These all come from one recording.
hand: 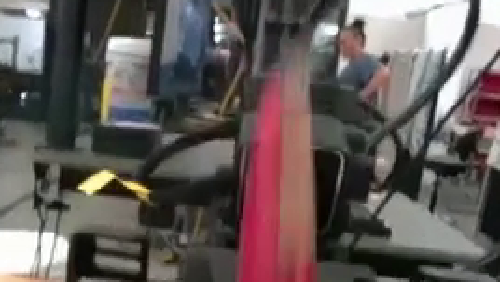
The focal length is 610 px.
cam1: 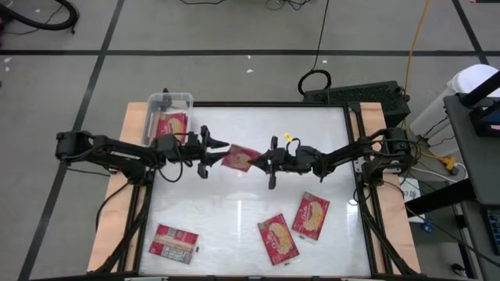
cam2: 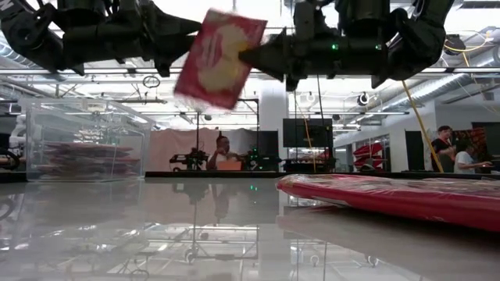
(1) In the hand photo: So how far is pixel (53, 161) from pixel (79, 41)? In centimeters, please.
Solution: approx. 22.5 cm
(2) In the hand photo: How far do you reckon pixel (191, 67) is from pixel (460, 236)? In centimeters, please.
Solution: approx. 59.1 cm
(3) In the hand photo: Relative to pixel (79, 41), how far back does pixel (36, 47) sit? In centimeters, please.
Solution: approx. 447.3 cm
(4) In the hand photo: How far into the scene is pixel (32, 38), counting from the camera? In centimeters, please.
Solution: approx. 555.1 cm
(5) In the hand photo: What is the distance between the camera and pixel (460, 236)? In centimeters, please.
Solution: approx. 117.2 cm
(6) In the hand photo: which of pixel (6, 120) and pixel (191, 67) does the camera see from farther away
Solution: pixel (6, 120)
